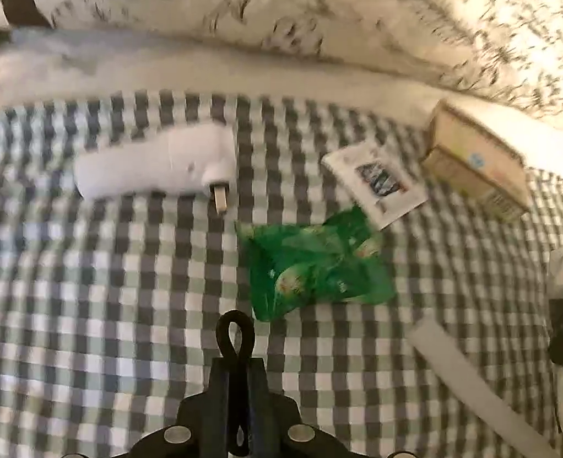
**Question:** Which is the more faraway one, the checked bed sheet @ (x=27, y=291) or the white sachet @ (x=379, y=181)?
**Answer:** The white sachet

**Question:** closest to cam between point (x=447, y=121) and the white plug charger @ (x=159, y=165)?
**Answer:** The white plug charger @ (x=159, y=165)

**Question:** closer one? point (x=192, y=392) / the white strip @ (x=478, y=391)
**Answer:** Point (x=192, y=392)

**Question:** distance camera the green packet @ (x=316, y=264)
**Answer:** 0.185 metres

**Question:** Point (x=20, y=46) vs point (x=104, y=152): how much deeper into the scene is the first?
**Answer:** 0.066 metres

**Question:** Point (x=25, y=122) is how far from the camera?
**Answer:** 0.209 metres

